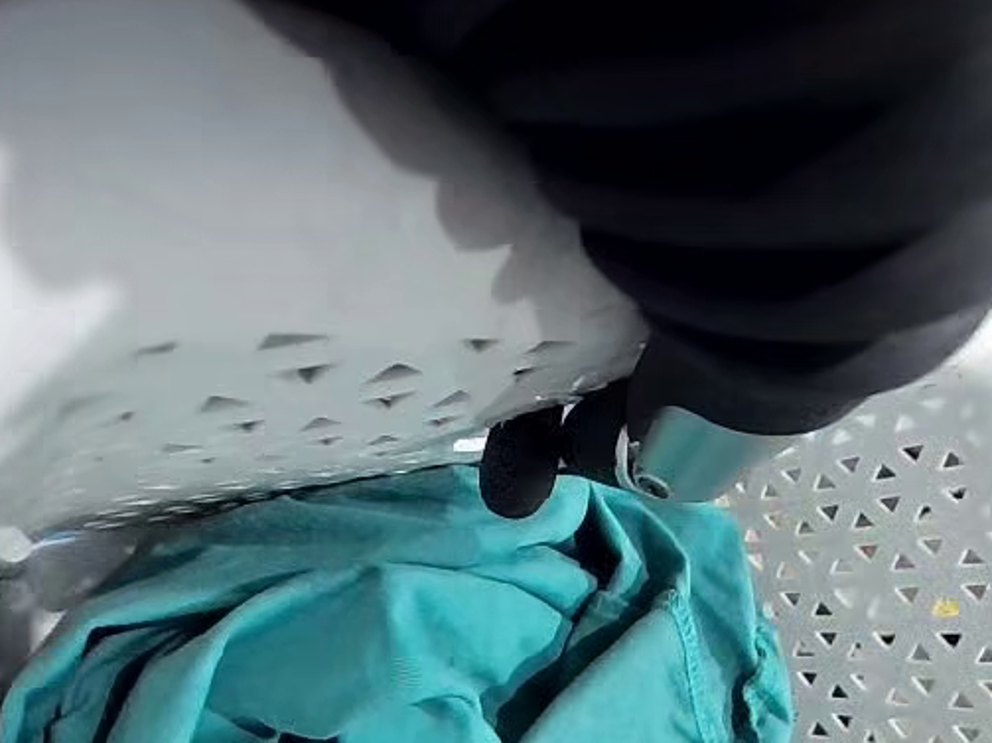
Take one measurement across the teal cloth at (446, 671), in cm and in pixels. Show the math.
Actual size ≈ 21.4 cm
Endpoints: (22, 671), (785, 671)
Apparent size = 785 - 22 = 763 px
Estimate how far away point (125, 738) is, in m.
0.118
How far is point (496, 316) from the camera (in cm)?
6.5
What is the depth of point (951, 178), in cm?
4.3
